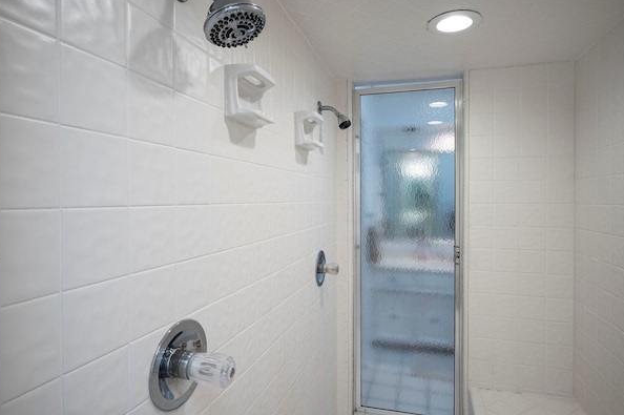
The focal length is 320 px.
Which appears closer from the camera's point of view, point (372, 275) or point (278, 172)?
point (278, 172)

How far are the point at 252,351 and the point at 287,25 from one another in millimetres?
1201

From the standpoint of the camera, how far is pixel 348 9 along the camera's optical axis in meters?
1.24

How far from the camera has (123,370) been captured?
1.85 feet

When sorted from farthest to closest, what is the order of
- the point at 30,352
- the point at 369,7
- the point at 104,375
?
1. the point at 369,7
2. the point at 104,375
3. the point at 30,352

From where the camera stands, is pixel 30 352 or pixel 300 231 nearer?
pixel 30 352

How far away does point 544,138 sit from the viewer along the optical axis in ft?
5.79

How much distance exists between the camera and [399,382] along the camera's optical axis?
6.81ft

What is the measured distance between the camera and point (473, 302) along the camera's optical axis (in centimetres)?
190

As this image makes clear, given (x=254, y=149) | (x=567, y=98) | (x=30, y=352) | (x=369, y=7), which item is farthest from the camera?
(x=567, y=98)

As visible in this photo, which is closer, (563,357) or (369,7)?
(369,7)

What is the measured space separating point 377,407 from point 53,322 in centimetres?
215

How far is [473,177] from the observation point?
1.87 meters

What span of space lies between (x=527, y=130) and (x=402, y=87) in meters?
0.76

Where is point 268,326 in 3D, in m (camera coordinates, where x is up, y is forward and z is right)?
(-0.40, 1.10, -0.15)

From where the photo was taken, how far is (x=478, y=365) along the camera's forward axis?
1892mm

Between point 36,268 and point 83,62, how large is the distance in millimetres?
300

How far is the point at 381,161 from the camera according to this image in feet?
6.80

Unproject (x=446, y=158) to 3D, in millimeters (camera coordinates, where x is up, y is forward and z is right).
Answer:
(306, 1971, 835)

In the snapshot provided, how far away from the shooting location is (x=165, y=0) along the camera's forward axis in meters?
0.65

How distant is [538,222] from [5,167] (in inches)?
84.7

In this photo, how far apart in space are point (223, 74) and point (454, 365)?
81.2 inches

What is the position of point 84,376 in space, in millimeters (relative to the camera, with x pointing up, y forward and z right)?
(-253, 498, -340)
